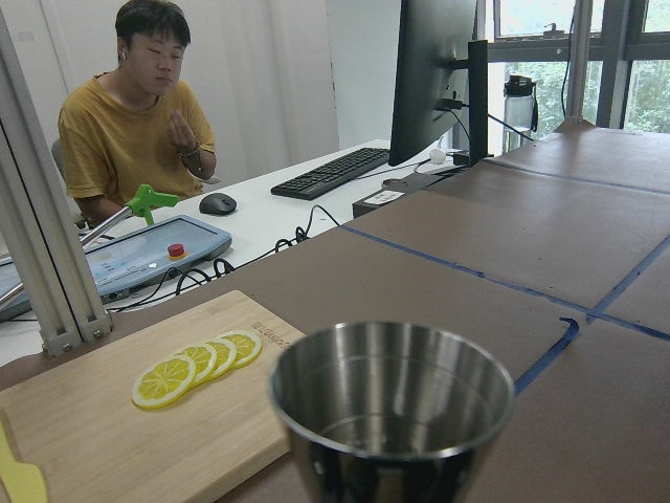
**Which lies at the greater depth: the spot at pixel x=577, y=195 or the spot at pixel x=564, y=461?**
Probably the spot at pixel x=577, y=195.

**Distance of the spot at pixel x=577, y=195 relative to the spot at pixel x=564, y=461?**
That's roughly 57.4cm.

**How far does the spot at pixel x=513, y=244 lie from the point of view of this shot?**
66.3cm, roughly.

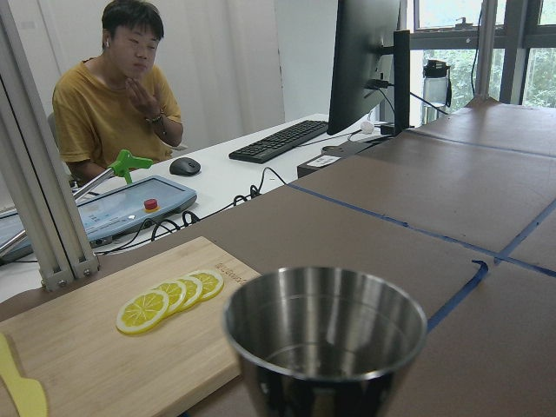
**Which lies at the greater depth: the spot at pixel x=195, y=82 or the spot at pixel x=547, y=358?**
Probably the spot at pixel x=195, y=82.

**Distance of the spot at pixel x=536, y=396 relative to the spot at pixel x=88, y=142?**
That's roughly 158.7cm.

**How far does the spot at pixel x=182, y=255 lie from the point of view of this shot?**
54.3cm, roughly.

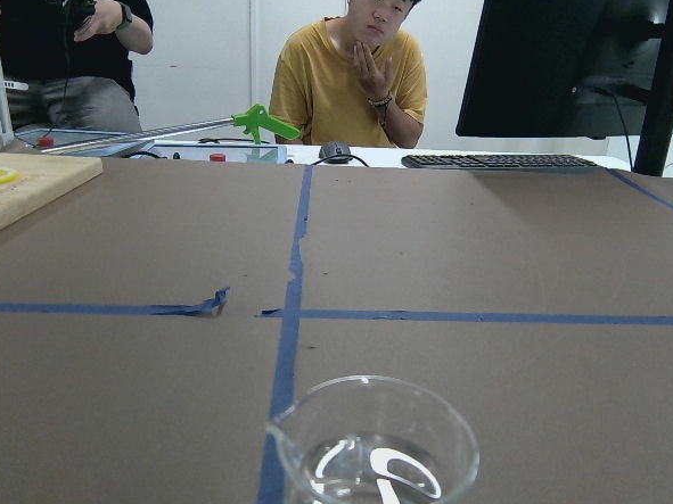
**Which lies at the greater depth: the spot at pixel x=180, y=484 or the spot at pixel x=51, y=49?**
Probably the spot at pixel x=51, y=49.

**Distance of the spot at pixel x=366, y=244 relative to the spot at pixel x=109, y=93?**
That's roughly 133.0cm.

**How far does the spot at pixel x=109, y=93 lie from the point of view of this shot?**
149.3cm, roughly.

